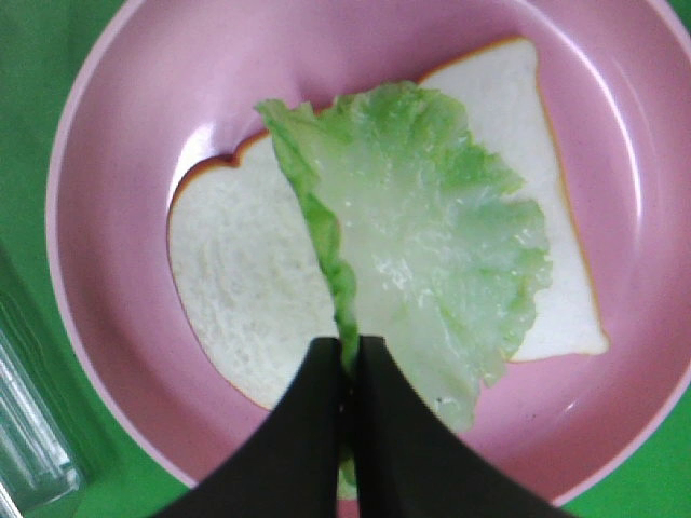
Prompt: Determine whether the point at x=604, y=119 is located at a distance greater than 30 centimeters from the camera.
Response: no

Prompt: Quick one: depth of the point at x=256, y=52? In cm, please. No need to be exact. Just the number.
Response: 17

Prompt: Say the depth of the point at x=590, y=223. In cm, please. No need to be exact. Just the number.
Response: 18

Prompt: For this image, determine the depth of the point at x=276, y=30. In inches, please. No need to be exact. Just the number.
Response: 7

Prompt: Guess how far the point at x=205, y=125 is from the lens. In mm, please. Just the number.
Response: 178

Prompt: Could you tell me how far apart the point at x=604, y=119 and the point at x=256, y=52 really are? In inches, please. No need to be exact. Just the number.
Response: 5

